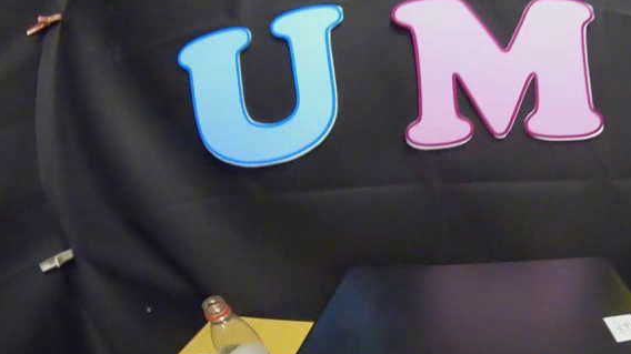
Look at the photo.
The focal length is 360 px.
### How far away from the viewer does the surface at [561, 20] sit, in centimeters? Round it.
around 47 centimeters

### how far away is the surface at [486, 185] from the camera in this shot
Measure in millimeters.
around 568 millimeters

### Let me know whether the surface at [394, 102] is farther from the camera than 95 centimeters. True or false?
false

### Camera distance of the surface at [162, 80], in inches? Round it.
around 28 inches

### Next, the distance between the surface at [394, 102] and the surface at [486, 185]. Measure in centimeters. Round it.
around 23 centimeters

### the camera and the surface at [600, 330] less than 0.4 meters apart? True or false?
true

